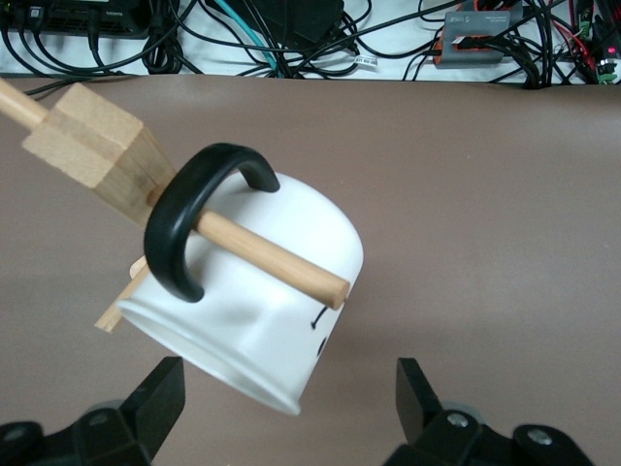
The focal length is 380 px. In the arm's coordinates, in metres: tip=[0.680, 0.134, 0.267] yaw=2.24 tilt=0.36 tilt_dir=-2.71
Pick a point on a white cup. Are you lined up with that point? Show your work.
White cup: pixel (255, 332)
Spot straight below the gripper: (290, 379)
Gap right in the picture ≈ -0.014 m
Gap up in the picture ≈ 0.020 m
Picture right, in the arm's axes = (cos(yaw), sin(yaw)) = (cos(2.24), sin(2.24)) = (-0.620, 0.784)
Picture up, in the arm's axes = (-sin(yaw), cos(yaw)) = (-0.784, -0.620)
Move = gap right × picture right + gap up × picture up = -0.014 × (-0.620, 0.784) + 0.020 × (-0.784, -0.620) = (-0.007, -0.023) m
Goal = tip + move = (0.680, 0.134) + (-0.007, -0.023) = (0.673, 0.111) m
Distance to move = √((-0.007)² + (-0.023)²) = 0.024 m
Lined up (within 0.02 m)? 0.024 ≥ 0.02, so no
